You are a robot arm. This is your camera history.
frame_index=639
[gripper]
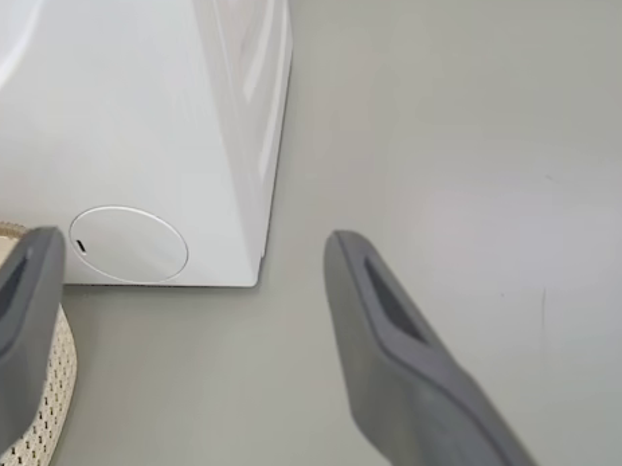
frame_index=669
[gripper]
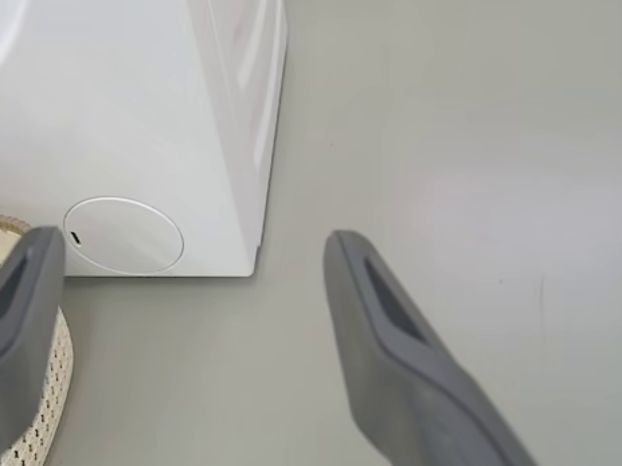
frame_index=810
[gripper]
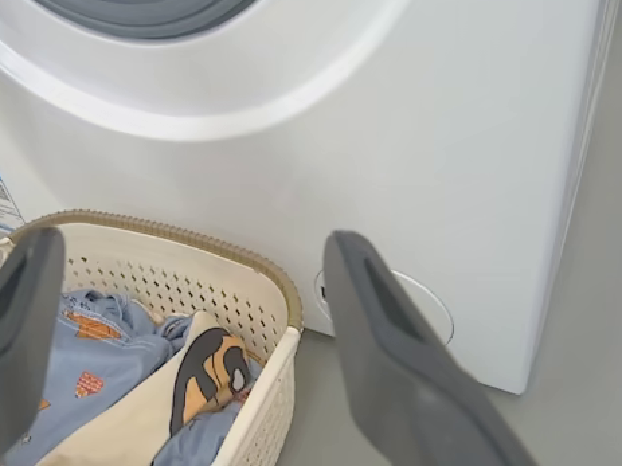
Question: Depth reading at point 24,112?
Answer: 21.8 inches

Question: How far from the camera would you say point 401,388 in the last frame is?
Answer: 3.3 inches

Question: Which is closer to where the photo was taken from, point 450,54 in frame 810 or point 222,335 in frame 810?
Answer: point 450,54 in frame 810

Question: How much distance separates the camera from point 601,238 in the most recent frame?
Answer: 27.5 inches

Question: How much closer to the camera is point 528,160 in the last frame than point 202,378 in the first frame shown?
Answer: 7.2 inches

